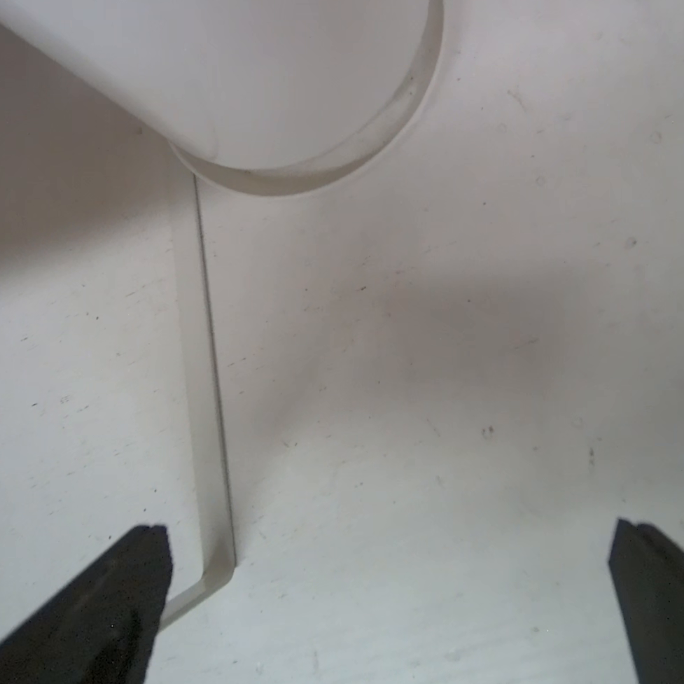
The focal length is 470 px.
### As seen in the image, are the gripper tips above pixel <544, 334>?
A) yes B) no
B) no

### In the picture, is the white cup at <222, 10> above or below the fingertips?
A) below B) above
B) above

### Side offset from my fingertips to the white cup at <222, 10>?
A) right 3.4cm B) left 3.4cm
B) left 3.4cm

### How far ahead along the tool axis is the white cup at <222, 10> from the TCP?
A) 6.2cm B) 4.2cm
B) 4.2cm

